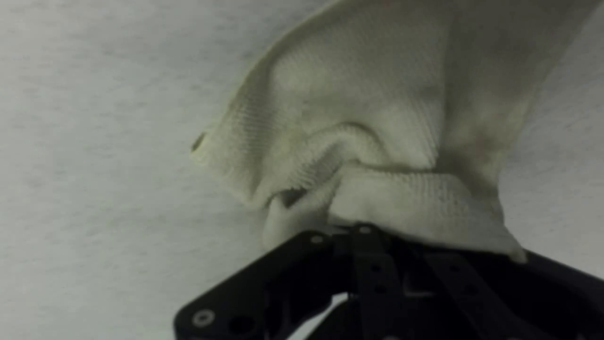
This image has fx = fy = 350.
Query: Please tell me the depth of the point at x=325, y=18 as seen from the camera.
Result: 12.9 cm.
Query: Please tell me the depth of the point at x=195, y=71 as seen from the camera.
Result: 13.6 cm.
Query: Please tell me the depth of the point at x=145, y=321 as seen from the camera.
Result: 24.5 cm.
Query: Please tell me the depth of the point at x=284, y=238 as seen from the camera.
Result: 17.1 cm.
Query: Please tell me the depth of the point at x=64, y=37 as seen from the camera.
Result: 12.3 cm.
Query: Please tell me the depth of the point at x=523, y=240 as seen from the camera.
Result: 23.6 cm.
